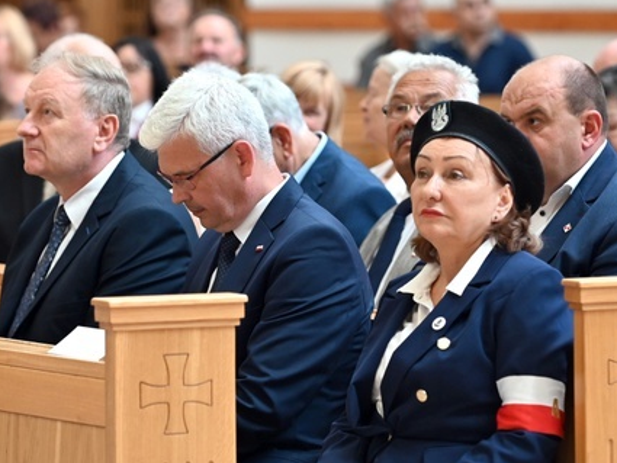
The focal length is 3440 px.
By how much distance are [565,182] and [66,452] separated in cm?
201

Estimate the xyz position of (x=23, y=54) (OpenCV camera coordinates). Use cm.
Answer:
(-144, -90, 1745)

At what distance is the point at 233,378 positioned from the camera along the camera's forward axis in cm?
595

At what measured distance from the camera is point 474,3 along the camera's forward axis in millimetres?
20382

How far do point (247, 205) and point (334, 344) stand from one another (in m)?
0.47

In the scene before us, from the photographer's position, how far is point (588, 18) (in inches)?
902

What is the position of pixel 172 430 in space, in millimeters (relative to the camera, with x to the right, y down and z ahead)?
(-232, 339, 5871)

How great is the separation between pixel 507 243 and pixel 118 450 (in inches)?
41.3

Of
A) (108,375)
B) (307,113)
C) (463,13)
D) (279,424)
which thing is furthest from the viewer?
(463,13)

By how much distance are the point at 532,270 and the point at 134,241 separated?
5.78ft

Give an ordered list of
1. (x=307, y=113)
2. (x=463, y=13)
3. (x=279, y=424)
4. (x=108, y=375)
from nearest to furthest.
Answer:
(x=108, y=375)
(x=279, y=424)
(x=307, y=113)
(x=463, y=13)

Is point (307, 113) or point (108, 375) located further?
point (307, 113)

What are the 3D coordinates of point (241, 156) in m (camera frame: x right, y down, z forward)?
(-0.14, -0.16, 7.34)

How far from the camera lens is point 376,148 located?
1448cm

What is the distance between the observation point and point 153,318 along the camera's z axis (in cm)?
577

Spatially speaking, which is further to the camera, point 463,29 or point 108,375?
point 463,29

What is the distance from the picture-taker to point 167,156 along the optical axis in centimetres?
736

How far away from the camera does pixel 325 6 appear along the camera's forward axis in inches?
982

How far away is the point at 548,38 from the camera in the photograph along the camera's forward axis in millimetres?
23450

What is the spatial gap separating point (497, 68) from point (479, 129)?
14.1 m

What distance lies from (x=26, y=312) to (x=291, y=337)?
1285mm

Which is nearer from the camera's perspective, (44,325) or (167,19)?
(44,325)

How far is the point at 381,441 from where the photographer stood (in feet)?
21.7
